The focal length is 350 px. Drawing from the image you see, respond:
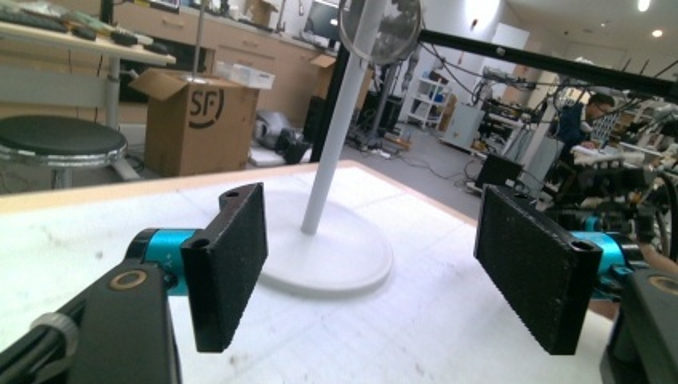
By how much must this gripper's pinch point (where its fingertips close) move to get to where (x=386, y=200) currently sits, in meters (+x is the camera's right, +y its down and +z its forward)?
(0.072, 0.008, 0.493)

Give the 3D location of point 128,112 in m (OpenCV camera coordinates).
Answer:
(-1.447, -0.545, 2.370)

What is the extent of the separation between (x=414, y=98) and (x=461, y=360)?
193.27 inches

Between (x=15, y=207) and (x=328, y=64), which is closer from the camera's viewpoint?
(x=15, y=207)

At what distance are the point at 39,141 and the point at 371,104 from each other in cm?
319.2

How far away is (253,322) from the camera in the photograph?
27.6 cm

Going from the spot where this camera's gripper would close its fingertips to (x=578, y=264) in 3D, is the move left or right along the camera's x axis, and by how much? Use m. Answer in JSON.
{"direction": "right", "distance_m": 0.036}

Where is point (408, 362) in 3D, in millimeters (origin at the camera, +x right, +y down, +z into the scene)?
(57, 140, 284)

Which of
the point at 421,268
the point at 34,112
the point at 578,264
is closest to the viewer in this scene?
the point at 578,264

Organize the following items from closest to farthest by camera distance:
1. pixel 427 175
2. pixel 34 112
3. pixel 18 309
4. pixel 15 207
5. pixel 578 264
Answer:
pixel 578 264 → pixel 18 309 → pixel 15 207 → pixel 34 112 → pixel 427 175

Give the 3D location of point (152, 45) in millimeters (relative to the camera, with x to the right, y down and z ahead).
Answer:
(-771, -606, 1425)

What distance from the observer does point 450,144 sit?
4.830 meters

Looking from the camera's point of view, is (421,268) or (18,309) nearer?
(18,309)

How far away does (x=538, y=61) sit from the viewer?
992 mm

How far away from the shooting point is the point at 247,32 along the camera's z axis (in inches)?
106.66

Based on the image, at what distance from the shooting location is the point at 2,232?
0.944 feet

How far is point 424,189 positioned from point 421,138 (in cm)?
207.2

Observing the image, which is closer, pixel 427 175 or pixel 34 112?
pixel 34 112

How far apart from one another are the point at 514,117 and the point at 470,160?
84.9 centimetres

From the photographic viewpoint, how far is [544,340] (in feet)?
0.239

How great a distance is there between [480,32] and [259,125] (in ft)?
12.567

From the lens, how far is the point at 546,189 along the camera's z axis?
3155 millimetres

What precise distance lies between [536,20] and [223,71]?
449.0 centimetres

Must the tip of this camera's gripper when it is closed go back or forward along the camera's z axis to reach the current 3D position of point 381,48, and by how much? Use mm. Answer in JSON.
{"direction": "forward", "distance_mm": 179}

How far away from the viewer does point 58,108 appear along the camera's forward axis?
5.679ft

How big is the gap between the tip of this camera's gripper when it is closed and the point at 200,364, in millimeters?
189

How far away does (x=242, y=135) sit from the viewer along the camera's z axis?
6.686 feet
